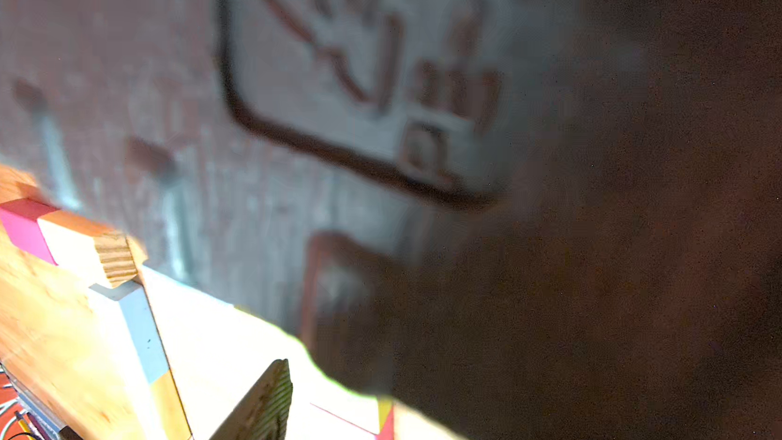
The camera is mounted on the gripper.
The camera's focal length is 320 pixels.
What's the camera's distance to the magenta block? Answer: 19.9 cm
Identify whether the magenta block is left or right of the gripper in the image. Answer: Left
